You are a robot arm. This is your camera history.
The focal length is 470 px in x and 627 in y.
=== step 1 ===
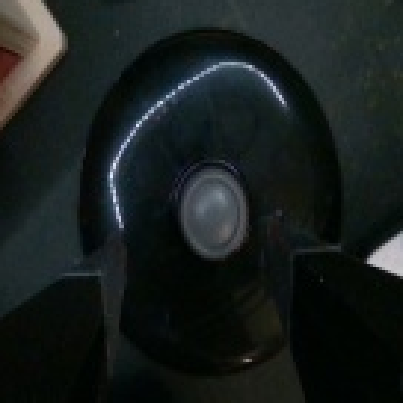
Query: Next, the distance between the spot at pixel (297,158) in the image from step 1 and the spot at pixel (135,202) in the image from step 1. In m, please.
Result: Around 0.070 m.
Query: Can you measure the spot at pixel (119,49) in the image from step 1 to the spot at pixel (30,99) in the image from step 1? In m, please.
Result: Around 0.044 m.
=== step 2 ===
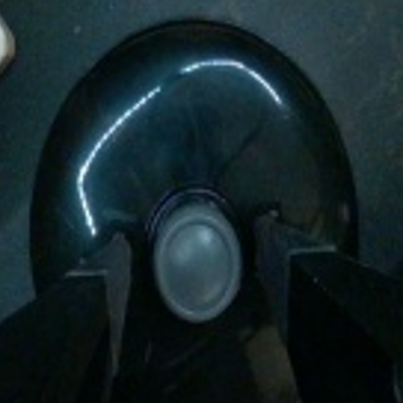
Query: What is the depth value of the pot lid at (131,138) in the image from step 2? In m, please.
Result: Around 0.147 m.
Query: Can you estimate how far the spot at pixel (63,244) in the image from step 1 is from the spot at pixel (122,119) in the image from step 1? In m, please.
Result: Around 0.054 m.
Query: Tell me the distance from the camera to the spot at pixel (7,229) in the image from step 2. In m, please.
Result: Around 0.169 m.
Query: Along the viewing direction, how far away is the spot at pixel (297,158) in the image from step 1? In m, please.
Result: Around 0.199 m.
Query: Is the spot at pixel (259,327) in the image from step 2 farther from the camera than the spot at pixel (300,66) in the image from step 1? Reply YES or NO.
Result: NO.
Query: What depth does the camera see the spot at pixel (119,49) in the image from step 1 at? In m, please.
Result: Around 0.207 m.
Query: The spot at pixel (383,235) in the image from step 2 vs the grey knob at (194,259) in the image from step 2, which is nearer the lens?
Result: The grey knob at (194,259) in the image from step 2.
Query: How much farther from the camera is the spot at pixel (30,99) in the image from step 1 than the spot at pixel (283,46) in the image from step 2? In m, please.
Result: 0.046 m.
